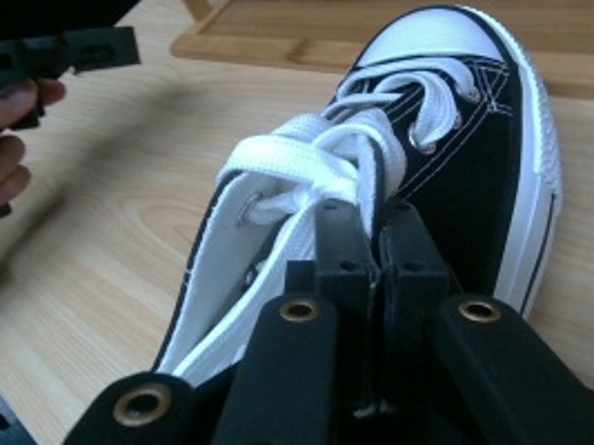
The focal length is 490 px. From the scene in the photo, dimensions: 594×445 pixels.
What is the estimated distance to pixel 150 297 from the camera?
0.860 ft

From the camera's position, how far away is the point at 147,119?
0.381 meters

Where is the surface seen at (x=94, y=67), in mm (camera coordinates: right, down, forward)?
(-119, -91, 287)

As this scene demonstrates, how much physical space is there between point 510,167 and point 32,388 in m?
0.254

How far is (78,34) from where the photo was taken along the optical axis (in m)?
0.282

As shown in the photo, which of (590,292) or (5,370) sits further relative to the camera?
(5,370)

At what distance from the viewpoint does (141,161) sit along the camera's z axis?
1.141 ft

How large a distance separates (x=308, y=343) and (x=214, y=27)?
40.8 centimetres

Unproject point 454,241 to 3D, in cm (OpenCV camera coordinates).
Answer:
(4.9, 0.6, 14.8)

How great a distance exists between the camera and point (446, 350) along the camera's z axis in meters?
0.070

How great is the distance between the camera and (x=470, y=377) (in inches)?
2.42

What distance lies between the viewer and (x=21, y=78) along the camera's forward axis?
0.266m

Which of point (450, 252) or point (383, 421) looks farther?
point (450, 252)

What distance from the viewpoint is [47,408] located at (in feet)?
0.802

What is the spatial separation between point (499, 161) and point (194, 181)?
20.1 centimetres

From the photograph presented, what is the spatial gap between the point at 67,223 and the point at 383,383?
0.309 meters

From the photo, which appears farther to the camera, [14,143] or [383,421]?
[14,143]

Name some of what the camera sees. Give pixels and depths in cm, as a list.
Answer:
- sneaker [466,147]: 16.2 cm
